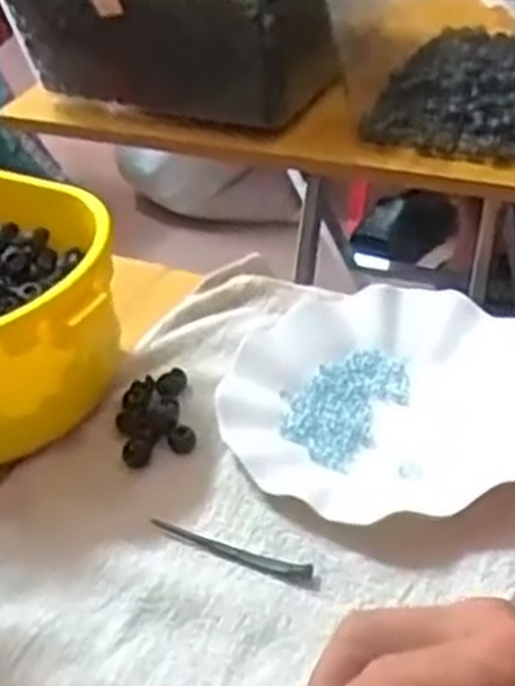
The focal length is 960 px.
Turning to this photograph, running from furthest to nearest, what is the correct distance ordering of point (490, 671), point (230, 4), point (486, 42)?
1. point (486, 42)
2. point (230, 4)
3. point (490, 671)

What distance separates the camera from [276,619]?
17.29 inches

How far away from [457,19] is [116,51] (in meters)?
0.379

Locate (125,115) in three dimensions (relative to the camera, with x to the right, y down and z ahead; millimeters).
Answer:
(-119, -209, 914)

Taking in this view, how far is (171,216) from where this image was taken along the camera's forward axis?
173.2cm

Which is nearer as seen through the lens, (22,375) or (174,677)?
(174,677)

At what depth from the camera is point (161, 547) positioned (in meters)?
0.485

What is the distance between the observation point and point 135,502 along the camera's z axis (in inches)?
20.27

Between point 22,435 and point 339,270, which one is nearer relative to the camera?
point 22,435

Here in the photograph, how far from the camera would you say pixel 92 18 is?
0.844 metres

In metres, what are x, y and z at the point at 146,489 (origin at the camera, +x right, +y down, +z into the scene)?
(-0.059, 0.079, 0.520)

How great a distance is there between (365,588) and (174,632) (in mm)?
91

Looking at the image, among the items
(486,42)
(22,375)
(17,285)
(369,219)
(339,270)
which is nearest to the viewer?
(22,375)

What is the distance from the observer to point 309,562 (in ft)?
1.520

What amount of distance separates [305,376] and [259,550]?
0.131 metres

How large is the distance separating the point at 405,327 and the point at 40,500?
0.236m

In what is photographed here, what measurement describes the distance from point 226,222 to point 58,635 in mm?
1320

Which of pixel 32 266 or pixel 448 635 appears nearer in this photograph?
pixel 448 635

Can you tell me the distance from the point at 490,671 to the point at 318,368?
0.957ft

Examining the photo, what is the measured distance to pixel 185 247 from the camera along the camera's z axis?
174.3cm

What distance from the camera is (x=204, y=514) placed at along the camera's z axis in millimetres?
503

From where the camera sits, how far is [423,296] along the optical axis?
592 mm

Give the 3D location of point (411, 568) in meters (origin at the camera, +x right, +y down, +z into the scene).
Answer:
(0.074, 0.108, 0.451)
